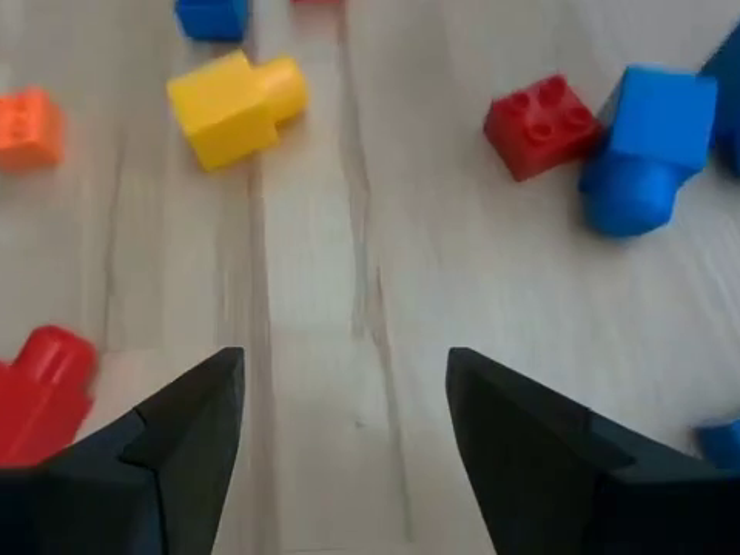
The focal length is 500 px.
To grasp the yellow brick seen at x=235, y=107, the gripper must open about 2in.
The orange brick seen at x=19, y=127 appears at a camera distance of 9in.
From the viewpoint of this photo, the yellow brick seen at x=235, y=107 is 8in away.
